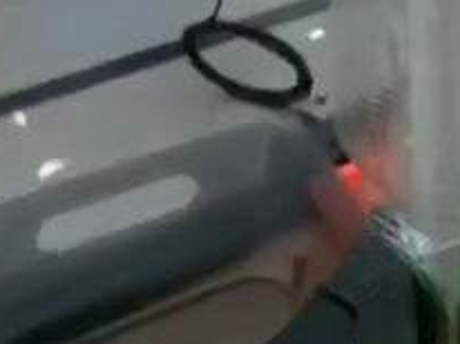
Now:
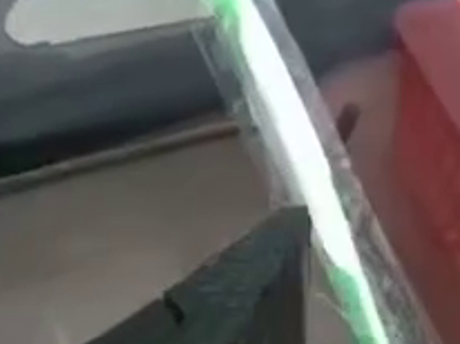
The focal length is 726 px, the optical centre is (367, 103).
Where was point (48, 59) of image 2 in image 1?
[59, 262]
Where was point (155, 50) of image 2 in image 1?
[144, 241]
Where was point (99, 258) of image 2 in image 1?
out of view
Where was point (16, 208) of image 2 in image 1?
out of view
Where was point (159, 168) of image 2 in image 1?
[164, 327]
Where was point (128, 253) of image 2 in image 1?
out of view
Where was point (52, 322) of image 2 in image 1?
out of view
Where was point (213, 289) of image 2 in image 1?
on the gripper
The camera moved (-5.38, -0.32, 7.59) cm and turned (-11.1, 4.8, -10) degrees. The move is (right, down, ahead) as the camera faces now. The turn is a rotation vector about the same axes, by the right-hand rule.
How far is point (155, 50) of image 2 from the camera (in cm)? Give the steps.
Same point in image 1: (144, 241)
Lens distortion: small
Without the rotation = (144, 241) rotated by (11.1, -4.8, 10) degrees = (70, 55)
Parallax in x = 70 - 155 = -85 px
Pixels from centre = 70 - 367 = -297 px
Depth = (focal length · move right - pixels from centre · move ahead) / parallax = (726 · (-5.38) - (-297) · 7.59) / (-85) = (-3905.88 - (-2254.23)) / (-85) = -1651.65 / (-85) = 19.4 cm
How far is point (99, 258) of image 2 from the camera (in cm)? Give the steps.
Same point in image 1: out of view, so can't triangulate
Estimated depth ≈ 19.9 cm
